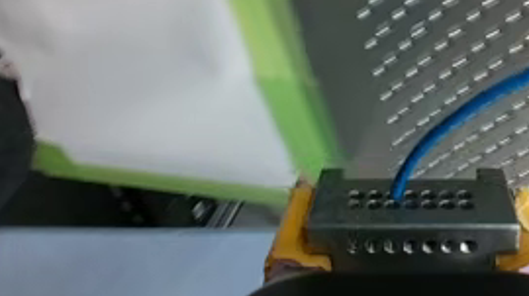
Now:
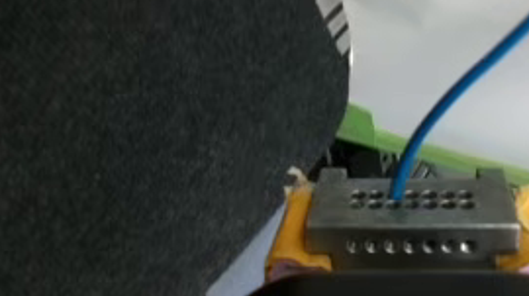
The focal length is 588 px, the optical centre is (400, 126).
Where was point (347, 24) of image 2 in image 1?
[11, 63]
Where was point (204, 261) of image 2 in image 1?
out of view
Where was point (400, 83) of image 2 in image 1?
[71, 113]
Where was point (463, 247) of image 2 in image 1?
moved
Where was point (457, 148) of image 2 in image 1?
[149, 168]
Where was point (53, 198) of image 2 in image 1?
out of view
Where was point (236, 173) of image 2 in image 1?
out of view
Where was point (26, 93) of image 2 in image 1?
out of view
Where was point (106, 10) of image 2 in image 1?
out of view
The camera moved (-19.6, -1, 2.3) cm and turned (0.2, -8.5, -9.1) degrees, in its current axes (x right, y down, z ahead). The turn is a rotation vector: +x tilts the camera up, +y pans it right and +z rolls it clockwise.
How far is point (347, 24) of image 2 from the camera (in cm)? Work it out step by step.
Same point in image 1: (11, 63)
Lens distortion: small
Corrected for the turn = (11, 63) rotated by (-0.2, 8.5, 9.1) degrees = (139, 21)
Parallax in x = 139 − 347 = -208 px
Pixels from centre = 139 − 400 = -261 px
Depth = (focal length × move right − pixels from centre × move ahead) ÷ parallax = (588 × (-19.6) − (-261) × 2.3) ÷ (-208) = (-11524.8 − (-600.3)) ÷ (-208) = -10924.5 ÷ (-208) = 52.5 cm
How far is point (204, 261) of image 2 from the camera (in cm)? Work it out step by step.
Same point in image 1: out of view, so can't triangulate
Depth ≈ 45.3 cm
